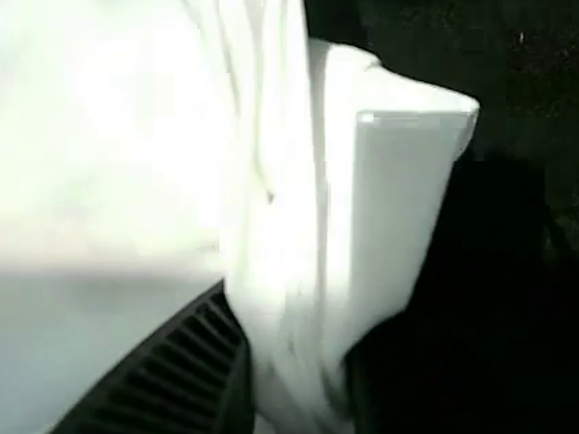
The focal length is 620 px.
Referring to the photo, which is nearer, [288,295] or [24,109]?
[288,295]

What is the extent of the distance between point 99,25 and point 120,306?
6.4 cm

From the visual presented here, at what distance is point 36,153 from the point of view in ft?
0.48

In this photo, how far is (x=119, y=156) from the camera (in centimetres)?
14.4

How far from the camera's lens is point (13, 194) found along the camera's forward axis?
150mm

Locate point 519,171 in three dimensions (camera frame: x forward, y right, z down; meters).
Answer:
(0.161, 0.060, -0.012)

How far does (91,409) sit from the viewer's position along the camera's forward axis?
8.4 cm

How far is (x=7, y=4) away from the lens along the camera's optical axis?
14.0 cm

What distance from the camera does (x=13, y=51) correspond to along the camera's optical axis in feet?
0.47

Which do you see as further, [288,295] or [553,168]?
[553,168]

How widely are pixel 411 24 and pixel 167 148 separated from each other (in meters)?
0.07

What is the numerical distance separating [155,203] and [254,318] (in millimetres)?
47

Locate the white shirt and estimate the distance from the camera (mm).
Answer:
[97, 128], 144 mm

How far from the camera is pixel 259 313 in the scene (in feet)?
0.36

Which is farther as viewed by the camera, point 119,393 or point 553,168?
point 553,168

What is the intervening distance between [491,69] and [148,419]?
117 millimetres

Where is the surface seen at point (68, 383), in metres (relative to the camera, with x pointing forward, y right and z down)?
(0.154, -0.052, 0.039)

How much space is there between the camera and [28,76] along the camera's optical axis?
0.14 m
